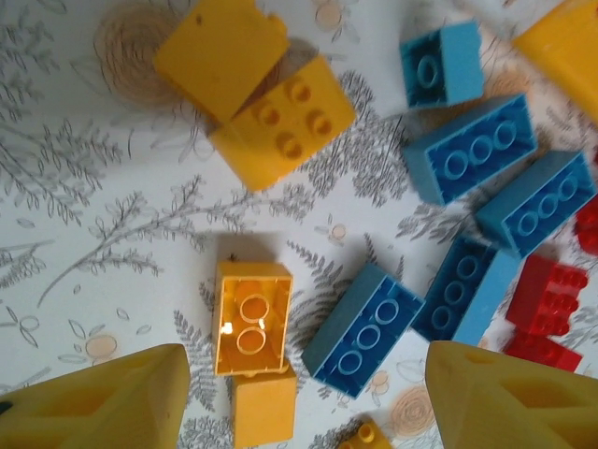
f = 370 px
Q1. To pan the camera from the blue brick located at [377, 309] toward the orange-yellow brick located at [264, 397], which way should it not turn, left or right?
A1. right

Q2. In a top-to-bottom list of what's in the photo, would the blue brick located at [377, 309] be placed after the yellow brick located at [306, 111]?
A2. yes

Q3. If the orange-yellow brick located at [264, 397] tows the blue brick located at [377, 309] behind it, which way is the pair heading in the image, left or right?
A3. left

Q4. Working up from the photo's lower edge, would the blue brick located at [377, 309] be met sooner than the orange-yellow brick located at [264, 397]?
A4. no

